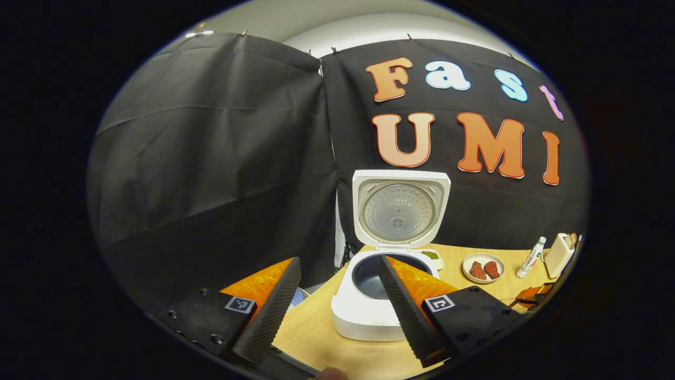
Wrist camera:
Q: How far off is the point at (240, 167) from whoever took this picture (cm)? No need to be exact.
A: 53 centimetres
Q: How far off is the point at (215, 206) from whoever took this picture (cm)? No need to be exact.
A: 47 centimetres
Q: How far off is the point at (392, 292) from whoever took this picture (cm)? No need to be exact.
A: 10 centimetres
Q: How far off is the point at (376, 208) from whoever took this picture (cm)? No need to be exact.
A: 42 centimetres
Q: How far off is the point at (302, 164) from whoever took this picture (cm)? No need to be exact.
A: 82 centimetres
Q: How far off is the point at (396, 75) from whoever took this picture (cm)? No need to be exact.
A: 65 centimetres
